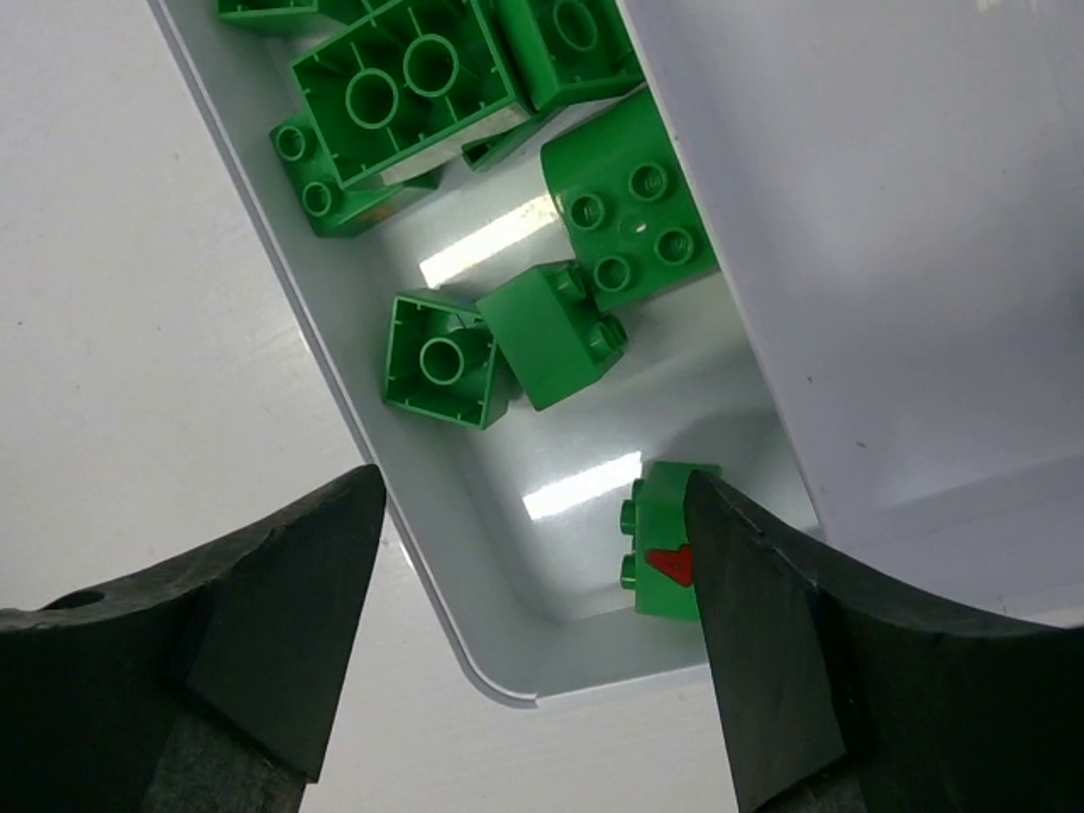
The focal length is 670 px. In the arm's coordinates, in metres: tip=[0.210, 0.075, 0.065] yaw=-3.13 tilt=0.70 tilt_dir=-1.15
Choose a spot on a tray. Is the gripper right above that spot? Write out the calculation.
Tray: at (442, 585)
Where the gripper would land: (596, 424)
Gap right in the image ≈ -0.033 m
Gap up in the image ≈ -0.041 m
Image right, in the arm's axes = (cos(yaw), sin(yaw)) = (cos(-3.13), sin(-3.13)) = (-1.000, -0.012)
Image up, in the arm's axes = (-sin(yaw), cos(yaw)) = (0.012, -1.000)
Move = gap right × image right + gap up × image up = -0.033 × (-1.000, -0.012) + (-0.041) × (0.012, -1.000) = (0.033, 0.041) m
Goal = tip + move = (0.210, 0.075) + (0.033, 0.041) = (0.243, 0.116) m
Distance to move = √(0.033² + 0.041²) = 0.053 m
Lined up (within 0.02 m)? 0.053 ≥ 0.02, so no
